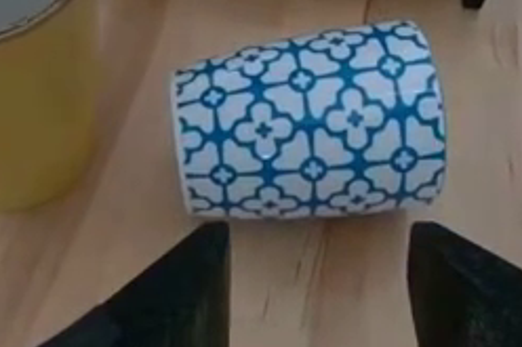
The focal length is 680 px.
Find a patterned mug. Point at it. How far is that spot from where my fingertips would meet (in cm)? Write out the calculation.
Where the fingertips would meet: at (331, 260), depth ≈ 11.0 cm
Patterned mug: at (314, 118), depth ≈ 26.5 cm
Forward = object depth − fingertip depth = 26.5 − 11.0 = 15.5 cm
Right of the fingertips ≈ 0.8 cm
Down from the fingertips ≈ -2.8 cm
Straight-line distance = √(forward² + right² + down²) = √(15.5² + 0.8² + (-2.8)²) = 15.8 cm
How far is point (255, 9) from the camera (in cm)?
40.7
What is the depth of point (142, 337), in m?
0.068
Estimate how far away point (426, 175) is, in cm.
27.3
